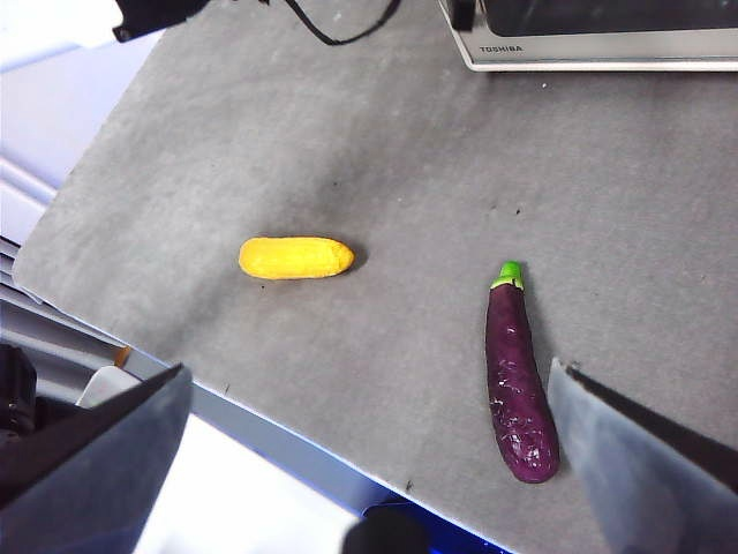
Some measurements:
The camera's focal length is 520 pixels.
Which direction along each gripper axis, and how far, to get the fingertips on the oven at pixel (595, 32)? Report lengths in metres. 0.174 metres to the right / 0.102 metres up / 0.357 metres forward
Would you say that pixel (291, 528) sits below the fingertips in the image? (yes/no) Yes
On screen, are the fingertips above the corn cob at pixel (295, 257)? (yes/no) No
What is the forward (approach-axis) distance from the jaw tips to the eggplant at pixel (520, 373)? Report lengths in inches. 8.1 inches
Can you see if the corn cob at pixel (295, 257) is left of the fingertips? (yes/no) Yes
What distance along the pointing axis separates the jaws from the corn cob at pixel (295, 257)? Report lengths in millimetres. 369 millimetres
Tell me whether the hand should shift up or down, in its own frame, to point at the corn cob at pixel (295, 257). Down
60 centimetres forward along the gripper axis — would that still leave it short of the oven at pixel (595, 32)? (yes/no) No
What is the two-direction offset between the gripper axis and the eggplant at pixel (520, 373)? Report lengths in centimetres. 9.8 centimetres to the right / 12.1 centimetres down
